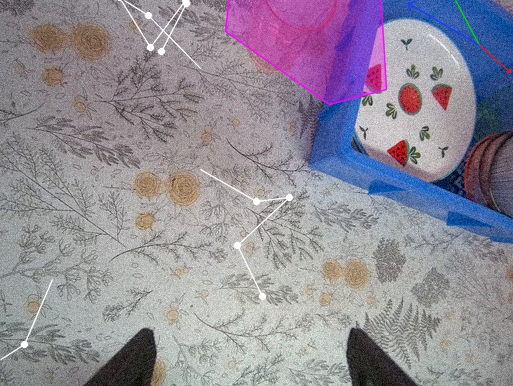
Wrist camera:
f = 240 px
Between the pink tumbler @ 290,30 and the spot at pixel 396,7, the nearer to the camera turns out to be the pink tumbler @ 290,30.
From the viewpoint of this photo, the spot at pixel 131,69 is 11 in away.
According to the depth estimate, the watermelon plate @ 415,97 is 13 in from the camera.
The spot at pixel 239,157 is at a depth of 12 in.
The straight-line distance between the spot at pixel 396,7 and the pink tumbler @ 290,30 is 8 in.
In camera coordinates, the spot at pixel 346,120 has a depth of 9 in.
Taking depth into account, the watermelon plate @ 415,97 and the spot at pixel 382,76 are 2 in apart.
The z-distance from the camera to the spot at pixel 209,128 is 12 in.
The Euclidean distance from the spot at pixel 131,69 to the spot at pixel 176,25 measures 3 in.
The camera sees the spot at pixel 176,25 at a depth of 12 in.
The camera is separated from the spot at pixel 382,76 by 13 in.
